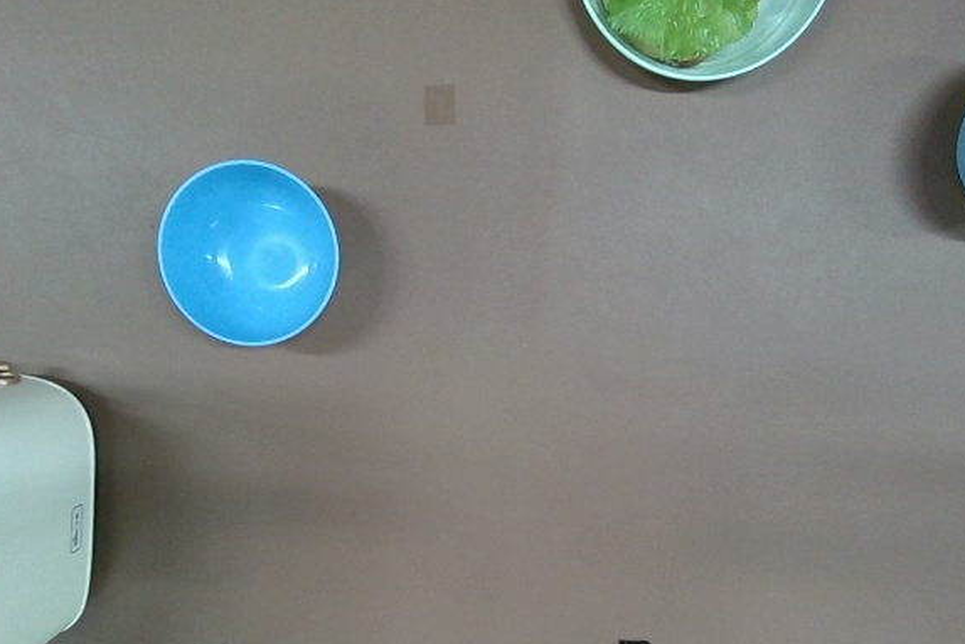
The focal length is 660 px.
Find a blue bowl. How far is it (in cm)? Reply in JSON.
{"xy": [248, 245], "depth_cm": 52.3}
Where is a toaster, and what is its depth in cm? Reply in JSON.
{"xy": [9, 435], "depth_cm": 46.1}
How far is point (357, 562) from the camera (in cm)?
58.2
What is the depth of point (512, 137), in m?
0.517
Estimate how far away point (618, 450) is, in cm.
56.2
